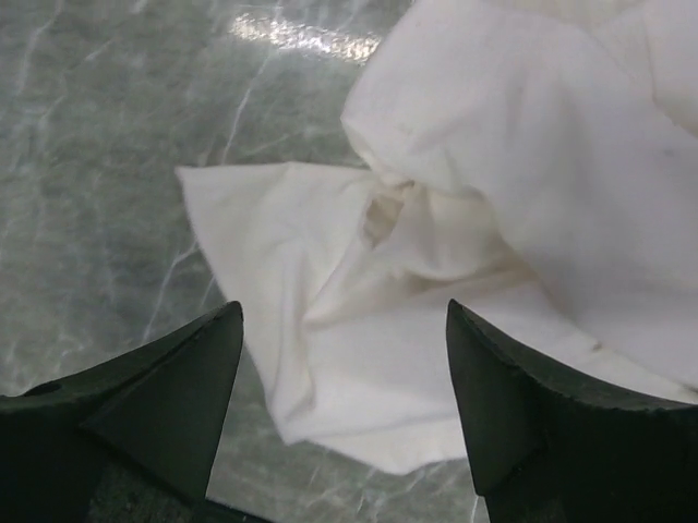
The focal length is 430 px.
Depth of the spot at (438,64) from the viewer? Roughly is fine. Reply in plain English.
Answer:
I'd say 7 inches.
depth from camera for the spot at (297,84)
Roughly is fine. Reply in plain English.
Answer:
Looks like 9 inches.
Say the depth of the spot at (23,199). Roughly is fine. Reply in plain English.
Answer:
It's roughly 12 inches from the lens.
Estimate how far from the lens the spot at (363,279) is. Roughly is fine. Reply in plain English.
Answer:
10 inches.
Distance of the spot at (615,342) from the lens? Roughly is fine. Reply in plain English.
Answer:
Maybe 7 inches.
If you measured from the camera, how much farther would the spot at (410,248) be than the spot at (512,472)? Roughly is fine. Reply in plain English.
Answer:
It's 5 inches farther away.
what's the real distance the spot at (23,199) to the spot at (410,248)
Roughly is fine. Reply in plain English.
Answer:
It's about 11 inches.
